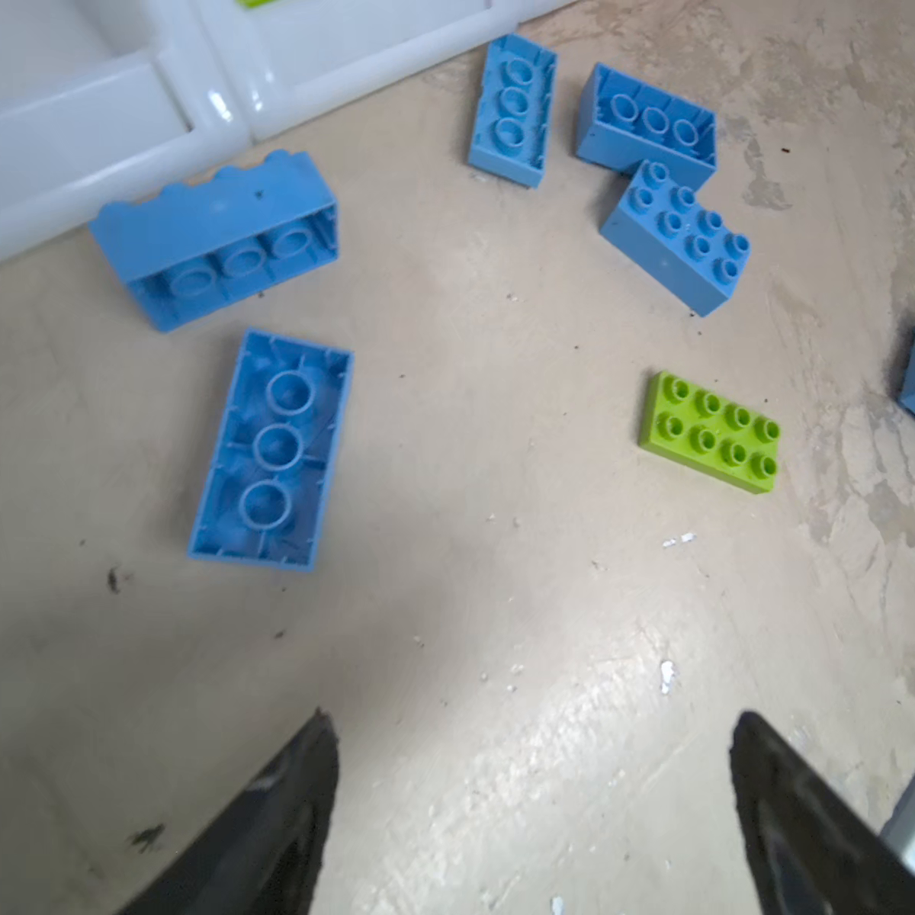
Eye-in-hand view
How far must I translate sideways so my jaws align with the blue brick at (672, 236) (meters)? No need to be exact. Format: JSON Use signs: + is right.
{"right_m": 0.06}
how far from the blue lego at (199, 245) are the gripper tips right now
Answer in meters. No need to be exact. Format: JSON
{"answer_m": 0.15}
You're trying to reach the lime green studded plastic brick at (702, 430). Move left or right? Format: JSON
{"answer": "right"}
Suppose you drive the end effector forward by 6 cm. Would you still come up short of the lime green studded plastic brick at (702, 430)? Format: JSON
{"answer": true}
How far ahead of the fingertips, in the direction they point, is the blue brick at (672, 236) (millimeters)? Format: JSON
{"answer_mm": 176}
